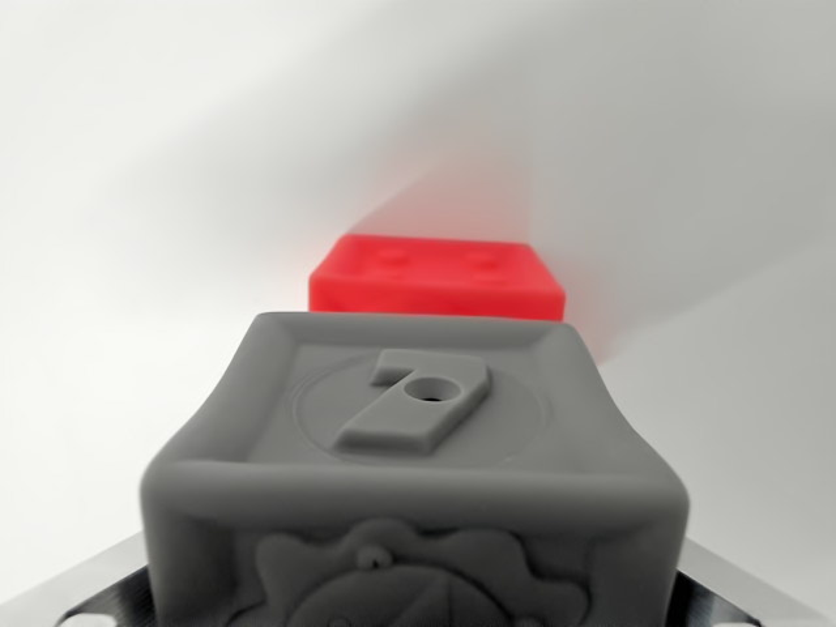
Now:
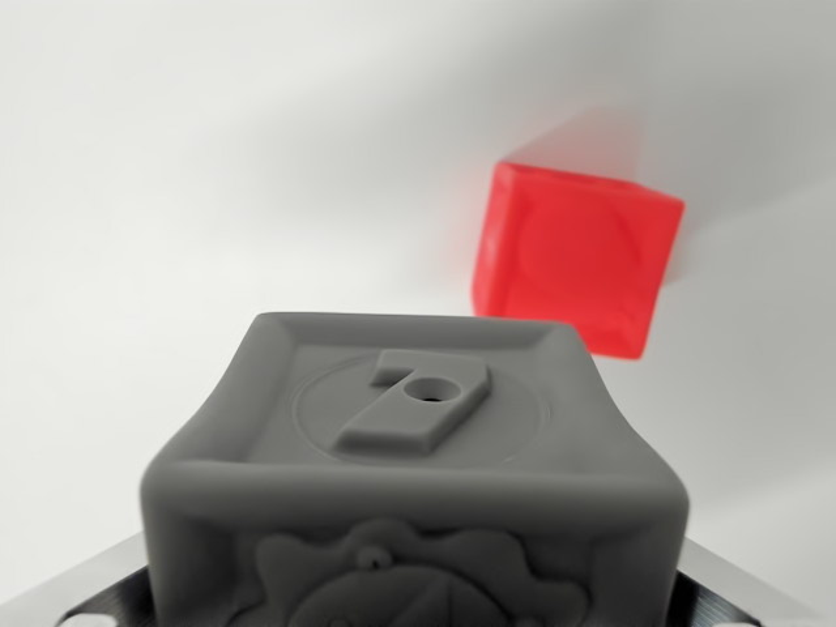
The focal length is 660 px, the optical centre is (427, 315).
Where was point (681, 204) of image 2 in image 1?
[562, 297]
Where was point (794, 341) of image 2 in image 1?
[776, 425]
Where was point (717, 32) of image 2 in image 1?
[613, 30]
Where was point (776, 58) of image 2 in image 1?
[701, 56]
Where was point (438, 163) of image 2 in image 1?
[263, 246]
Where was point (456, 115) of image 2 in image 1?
[276, 181]
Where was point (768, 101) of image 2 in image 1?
[697, 116]
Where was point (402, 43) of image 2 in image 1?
[186, 94]
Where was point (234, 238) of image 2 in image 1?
[15, 368]
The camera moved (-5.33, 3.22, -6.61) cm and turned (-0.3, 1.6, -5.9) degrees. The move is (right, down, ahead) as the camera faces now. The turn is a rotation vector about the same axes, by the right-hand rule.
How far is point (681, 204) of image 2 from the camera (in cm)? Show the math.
Match in image 1: (562, 297)
Lens distortion: small
Corrected for the turn = (562, 297) rotated by (0.3, -1.6, 5.9) degrees = (544, 307)
Disparity in x = 544 - 681 = -137 px
Pixels from centre = 544 - 427 = 117 px
Depth = (focal length * move right - pixels from centre * move ahead) / disparity = (660 * (-5.33) - 117 * (-6.61)) / (-137) = (-3517.8 - (-773.37)) / (-137) = -2744.43 / (-137) = 20.0 cm
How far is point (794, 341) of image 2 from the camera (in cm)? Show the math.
Match in image 1: (776, 425)
Lens distortion: small
Corrected for the turn = (776, 425) rotated by (0.3, -1.6, 5.9) degrees = (740, 454)
Disparity in y = 454 - 341 = 113 px
Pixels from centre = 454 - 315 = 139 px
Depth = (focal length * move down - pixels from centre * move ahead) / disparity = (660 * 3.22 - 139 * (-6.61)) / 113 = (2125.2 - (-918.79)) / 113 = 3043.99 / 113 = 26.9 cm
